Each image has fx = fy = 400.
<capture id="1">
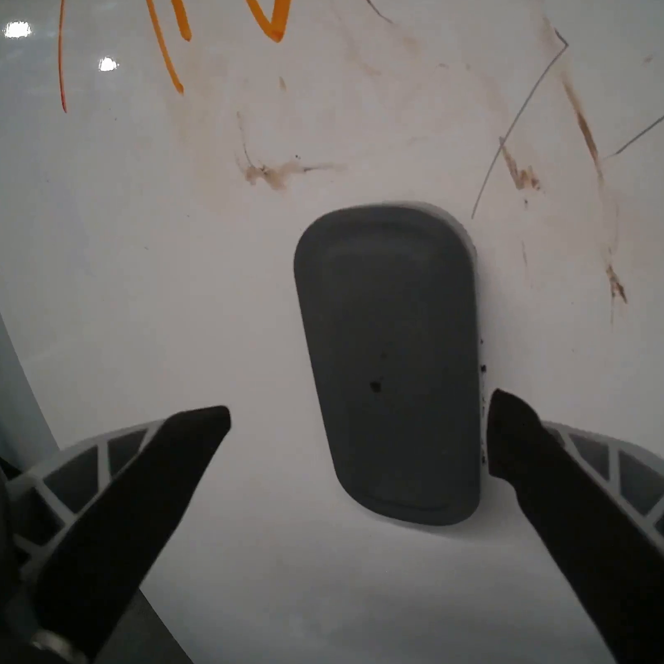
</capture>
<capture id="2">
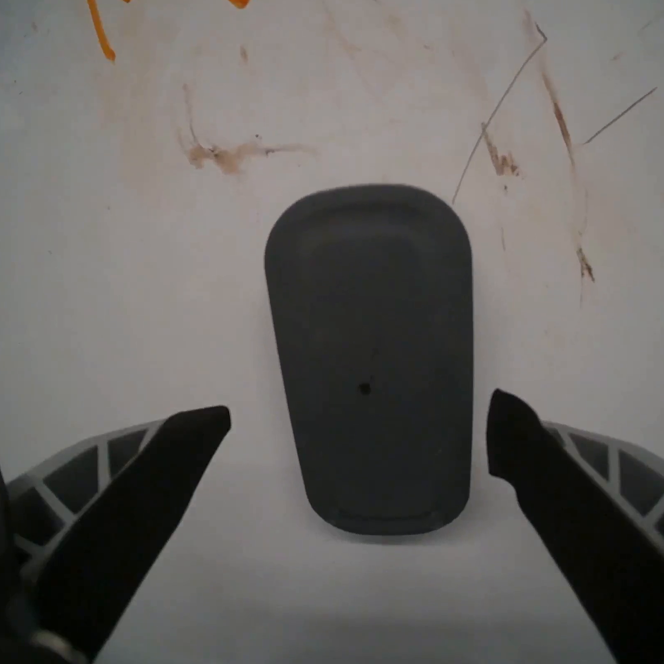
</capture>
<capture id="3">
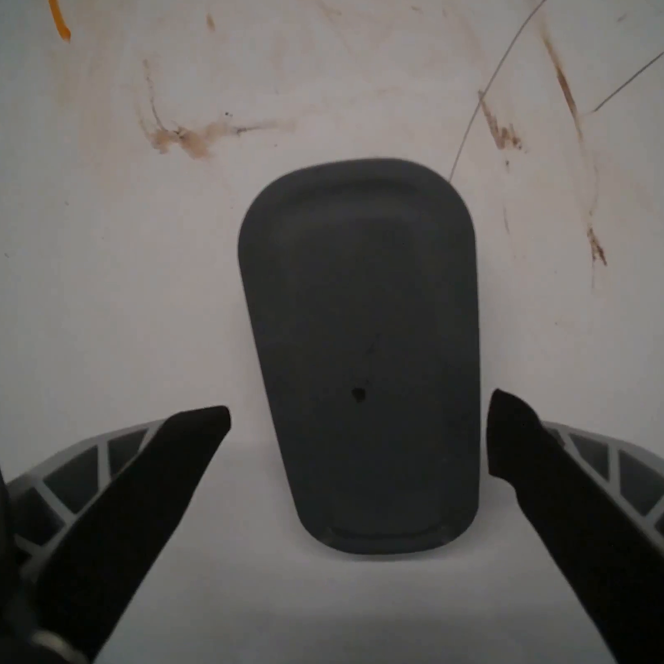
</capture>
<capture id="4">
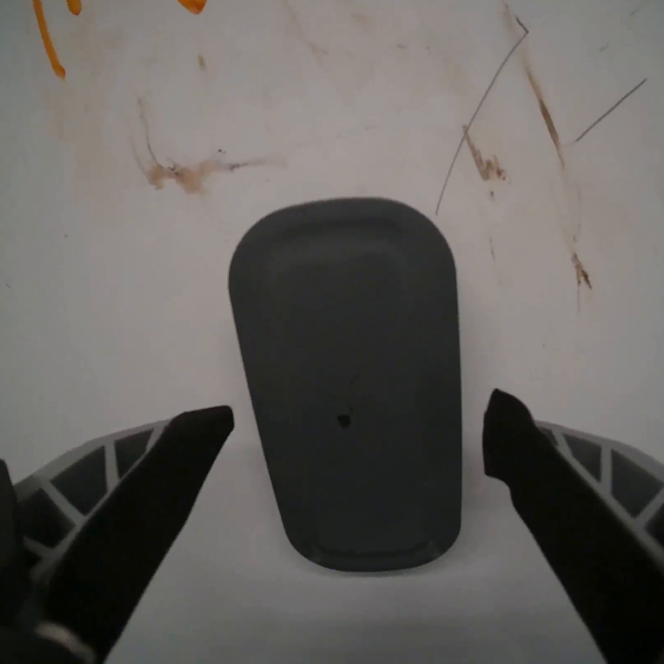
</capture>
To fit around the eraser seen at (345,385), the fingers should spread 5.9 cm.
